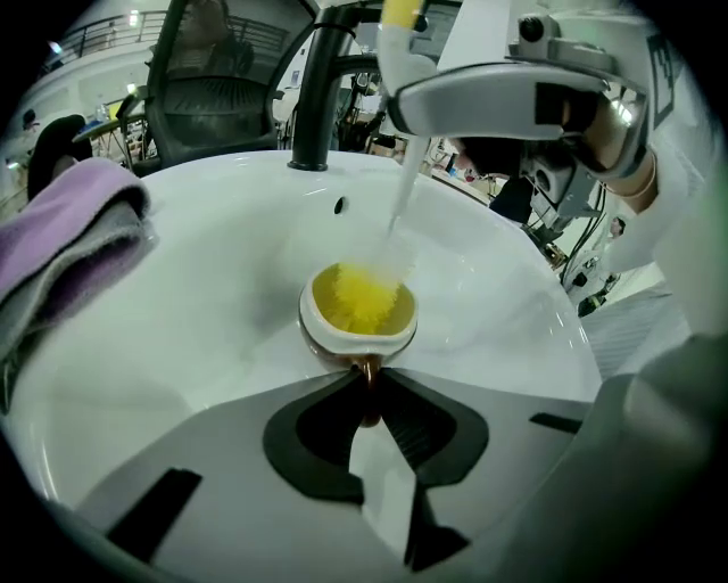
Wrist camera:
whether the point at (292, 245) is farther from the viewer than the cup located at (357, 342)
(Y/N) Answer: Y
What's the distance from my viewpoint to the point at (349, 346)? Answer: 106 millimetres
Find the depth of the point at (281, 273). Answer: 146 millimetres
Which is closest to the camera between the point at (480, 274) and the point at (205, 270)? Answer: The point at (205, 270)
Depth reading at the point at (297, 268)? Answer: 159 millimetres
